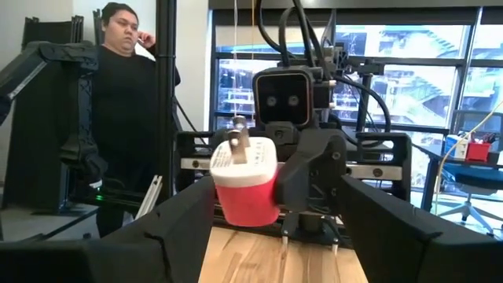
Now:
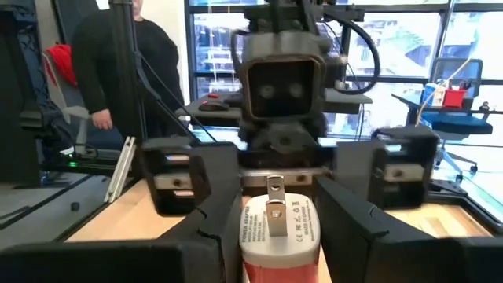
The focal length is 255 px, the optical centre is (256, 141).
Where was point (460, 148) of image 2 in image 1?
[489, 204]
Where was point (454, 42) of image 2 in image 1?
[473, 94]
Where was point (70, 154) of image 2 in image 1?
[98, 187]
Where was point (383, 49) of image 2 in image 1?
[399, 97]
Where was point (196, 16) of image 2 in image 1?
[220, 60]
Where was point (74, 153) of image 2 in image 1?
[101, 187]
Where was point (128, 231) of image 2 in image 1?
hidden
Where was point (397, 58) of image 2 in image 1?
[414, 107]
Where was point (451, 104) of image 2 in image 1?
[475, 158]
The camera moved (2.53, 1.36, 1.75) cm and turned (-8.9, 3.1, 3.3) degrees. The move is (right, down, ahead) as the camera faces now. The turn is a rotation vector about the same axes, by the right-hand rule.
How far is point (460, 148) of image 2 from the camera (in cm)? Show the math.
In image 1: (489, 204)
Lens distortion: small
Corrected for the turn = (489, 204) rotated by (8.9, -3.1, -3.3) degrees = (462, 149)
Disparity in x = 462 - 460 = 2 px, too small to triangulate
Depth ≈ 306.5 cm
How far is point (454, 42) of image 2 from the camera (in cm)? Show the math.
In image 1: (473, 94)
Lens distortion: small
Corrected for the turn = (473, 94) rotated by (8.9, -3.1, -3.3) degrees = (455, 42)
Disparity in x = 455 - 454 = 1 px, too small to triangulate
Depth ≈ 302.7 cm
